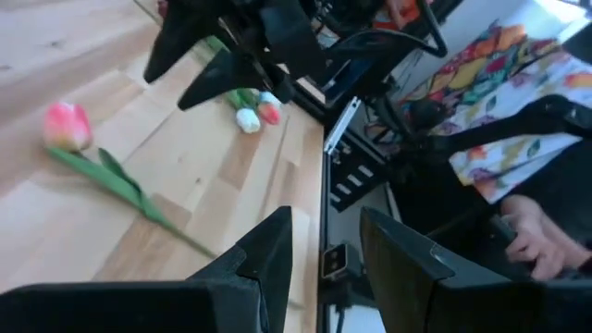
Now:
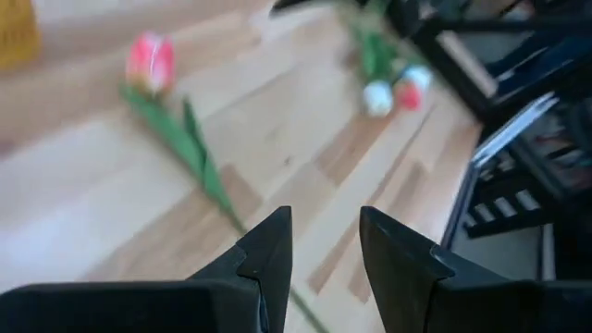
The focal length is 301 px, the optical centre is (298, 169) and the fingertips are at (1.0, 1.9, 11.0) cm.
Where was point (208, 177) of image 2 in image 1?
[146, 205]
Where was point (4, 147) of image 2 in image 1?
out of view
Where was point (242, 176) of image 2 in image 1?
[169, 199]
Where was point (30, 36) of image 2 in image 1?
out of view
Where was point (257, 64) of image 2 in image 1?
[148, 109]
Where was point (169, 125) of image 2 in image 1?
[102, 172]
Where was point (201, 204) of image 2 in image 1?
[145, 226]
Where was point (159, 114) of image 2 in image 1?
[91, 164]
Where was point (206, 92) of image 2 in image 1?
[116, 139]
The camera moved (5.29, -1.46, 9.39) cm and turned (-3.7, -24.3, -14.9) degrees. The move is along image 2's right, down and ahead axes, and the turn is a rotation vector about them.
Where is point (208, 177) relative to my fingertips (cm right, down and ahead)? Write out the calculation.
In image 1: (146, 205)
Lens distortion: small
Corrected for the turn = (146, 205) rotated by (3.7, 24.3, 14.9) degrees = (283, 162)
Disparity in x = 283 - 208 = 75 px
Pixels from centre = 283 - 298 = -15 px
Depth = (focal length × move right - pixels from centre × move ahead) / disparity = (301 × 5.29 - (-15) × 9.39) / 75 = (1592.29 - (-140.85)) / 75 = 1733.14 / 75 = 23.1 cm
Right of the camera = (x - centre x) × depth / focal length = (208 - 298) × 23.1 / 301 = -6.9 cm
Down from the camera = (y - centre y) × depth / focal length = (177 - 169) × 23.1 / 301 = 0.6 cm
Offset = (right, down, depth) - fingertips = (-6.9, 0.6, 23.1) - (1.0, 1.9, 11.0) = (-7.9, -1.3, 12.1) cm
Would the fingertips close on that exact spot? no
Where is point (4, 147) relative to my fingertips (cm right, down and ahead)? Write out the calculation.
In image 1: out of view, so can't triangulate
Depth by eye ≈ 18.6 cm
Right of the camera ≈ -18.5 cm
Down from the camera ≈ -1.4 cm
Offset = (right, down, depth) - fingertips = (-18.5, -1.4, 18.6) - (1.0, 1.9, 11.0) = (-19.5, -3.3, 7.6) cm
Would the fingertips close on that exact spot? no
